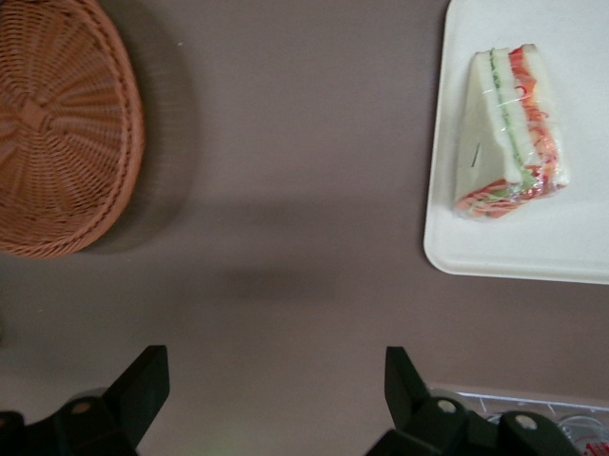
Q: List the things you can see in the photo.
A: There is a wicker basket, a wrapped sandwich on a white tray, part of a clear container at the bottom right, and two black gripper fingers.
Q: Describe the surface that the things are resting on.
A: They are on a smooth, plain greyish-brown surface.
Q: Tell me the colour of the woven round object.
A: Reddish-brown
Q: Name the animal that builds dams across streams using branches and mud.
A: The beaver builds dams from branches and mud.
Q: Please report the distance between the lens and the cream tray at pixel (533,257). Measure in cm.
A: 35.9 centimeters
